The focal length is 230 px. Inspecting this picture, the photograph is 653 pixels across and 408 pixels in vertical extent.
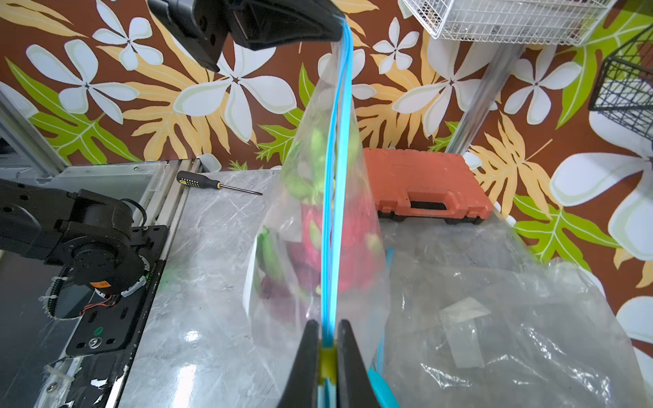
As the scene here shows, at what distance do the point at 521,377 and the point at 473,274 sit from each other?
152mm

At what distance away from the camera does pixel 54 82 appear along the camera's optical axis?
0.42m

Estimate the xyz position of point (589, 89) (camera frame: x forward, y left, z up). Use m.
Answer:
(0.397, -0.461, 0.186)

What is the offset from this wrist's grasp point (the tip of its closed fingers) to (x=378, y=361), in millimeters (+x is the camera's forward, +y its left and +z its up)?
(233, -76, -161)

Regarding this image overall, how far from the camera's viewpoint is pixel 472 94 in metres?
0.60

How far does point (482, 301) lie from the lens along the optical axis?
402 millimetres

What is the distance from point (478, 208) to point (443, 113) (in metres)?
0.28

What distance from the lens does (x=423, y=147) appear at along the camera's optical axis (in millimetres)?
693

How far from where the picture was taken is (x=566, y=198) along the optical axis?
44.2cm

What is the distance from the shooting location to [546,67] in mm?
459

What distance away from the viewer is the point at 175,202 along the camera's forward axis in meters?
0.50

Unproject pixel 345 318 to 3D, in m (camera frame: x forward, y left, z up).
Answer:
(0.099, -0.009, -0.047)

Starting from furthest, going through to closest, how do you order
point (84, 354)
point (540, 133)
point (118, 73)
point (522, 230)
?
point (522, 230)
point (540, 133)
point (118, 73)
point (84, 354)

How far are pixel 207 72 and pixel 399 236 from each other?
19.68 inches

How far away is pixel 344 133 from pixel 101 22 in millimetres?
543

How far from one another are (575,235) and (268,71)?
0.67 metres

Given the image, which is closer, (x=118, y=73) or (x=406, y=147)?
(x=118, y=73)

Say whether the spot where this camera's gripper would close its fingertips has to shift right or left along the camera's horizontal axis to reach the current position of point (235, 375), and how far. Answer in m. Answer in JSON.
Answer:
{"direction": "left", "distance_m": 0.122}

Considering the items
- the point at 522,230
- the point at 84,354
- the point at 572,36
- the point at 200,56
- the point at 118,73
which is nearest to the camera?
the point at 200,56

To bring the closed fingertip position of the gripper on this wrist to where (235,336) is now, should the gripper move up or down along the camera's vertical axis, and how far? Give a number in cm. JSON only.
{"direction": "down", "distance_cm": 13.4}

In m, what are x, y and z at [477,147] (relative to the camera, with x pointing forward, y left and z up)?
(0.641, -0.428, 0.147)

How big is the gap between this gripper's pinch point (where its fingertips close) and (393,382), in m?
0.30

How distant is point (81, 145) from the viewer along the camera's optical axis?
20.19 inches

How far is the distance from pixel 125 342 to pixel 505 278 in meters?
0.64

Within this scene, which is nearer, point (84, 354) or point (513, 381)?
point (84, 354)

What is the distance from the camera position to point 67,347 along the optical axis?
11.97 inches

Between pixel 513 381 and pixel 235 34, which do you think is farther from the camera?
pixel 513 381
